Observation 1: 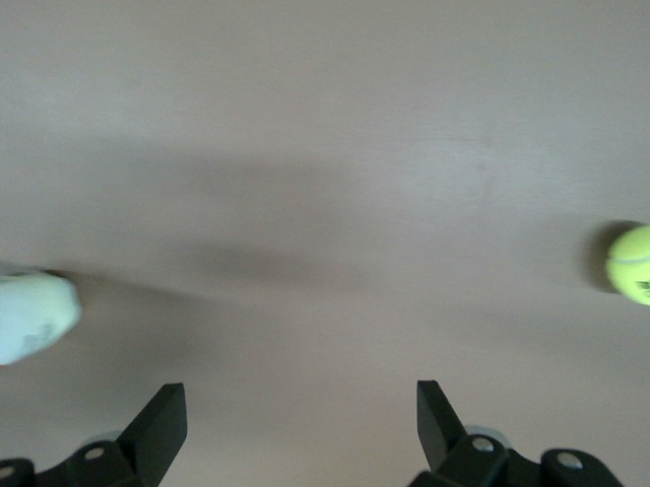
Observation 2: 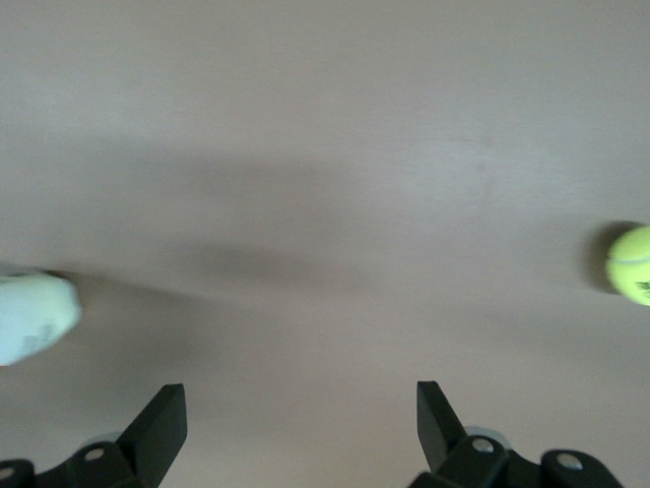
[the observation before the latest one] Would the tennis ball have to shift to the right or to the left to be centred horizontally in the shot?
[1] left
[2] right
[1] left
